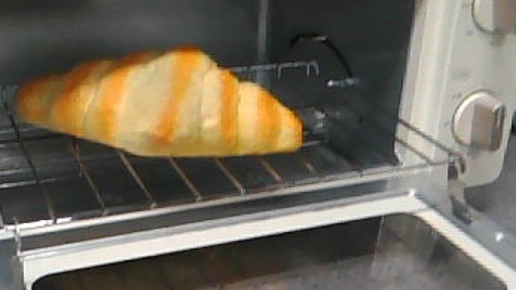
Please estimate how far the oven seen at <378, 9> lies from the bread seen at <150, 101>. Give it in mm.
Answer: 188 mm
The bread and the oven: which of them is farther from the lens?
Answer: The oven
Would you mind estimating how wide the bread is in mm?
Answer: 54 mm
